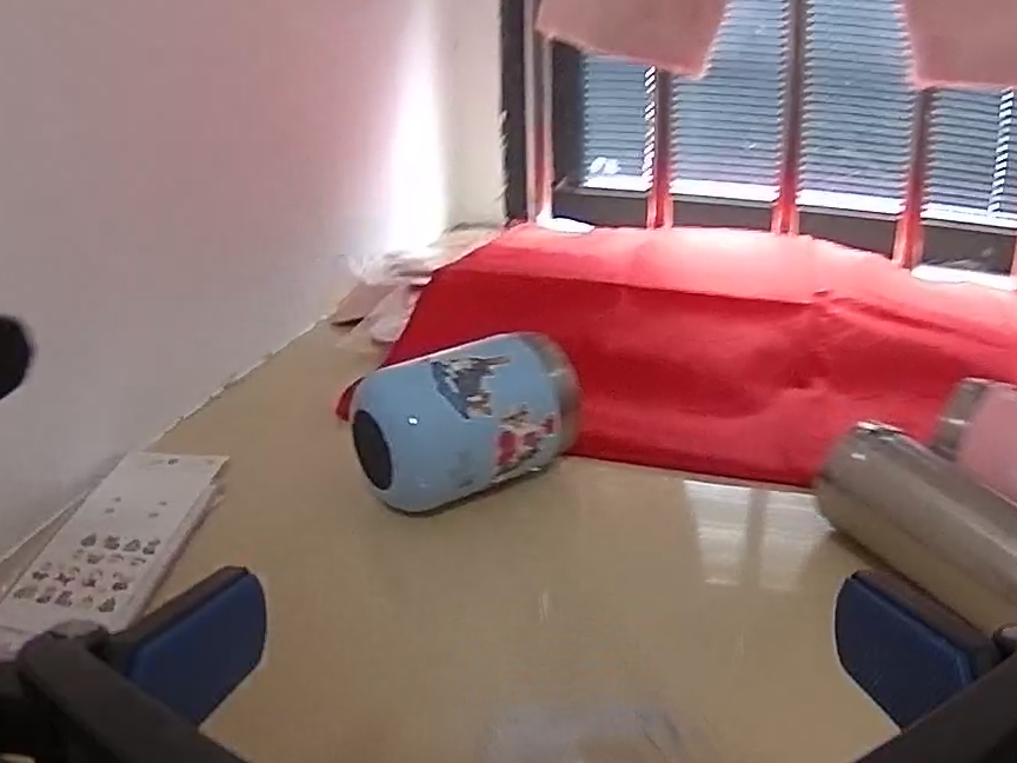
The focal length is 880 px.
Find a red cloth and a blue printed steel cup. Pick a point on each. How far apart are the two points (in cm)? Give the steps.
Red cloth: at (717, 351), depth ≈ 63.3 cm
Blue printed steel cup: at (463, 420), depth ≈ 46.3 cm
Offset across the image ≈ 17.1 cm
Depth offset = 63.3 − 46.3 = 17.0 cm
Distance = √(offset across the image² + depth offset²) = √(17.1² + 17.0²) = 24.1 cm
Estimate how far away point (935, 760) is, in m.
0.066
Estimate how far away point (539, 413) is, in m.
0.490
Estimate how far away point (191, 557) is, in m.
0.445
